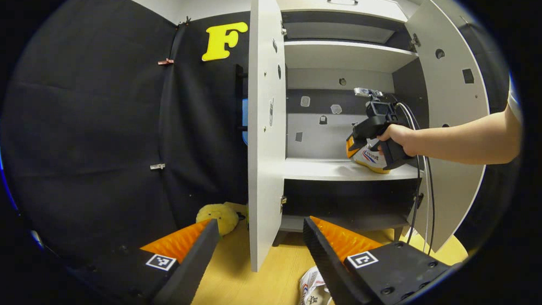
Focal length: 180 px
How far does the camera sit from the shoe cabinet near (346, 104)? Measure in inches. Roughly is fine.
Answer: 26 in
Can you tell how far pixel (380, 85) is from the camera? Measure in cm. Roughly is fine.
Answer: 61 cm
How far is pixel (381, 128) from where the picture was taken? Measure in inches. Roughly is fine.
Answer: 13 in
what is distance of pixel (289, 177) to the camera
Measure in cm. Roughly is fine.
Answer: 49 cm
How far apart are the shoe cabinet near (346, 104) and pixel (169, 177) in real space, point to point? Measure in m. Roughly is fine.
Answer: 1.06 m
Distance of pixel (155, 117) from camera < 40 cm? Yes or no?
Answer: no
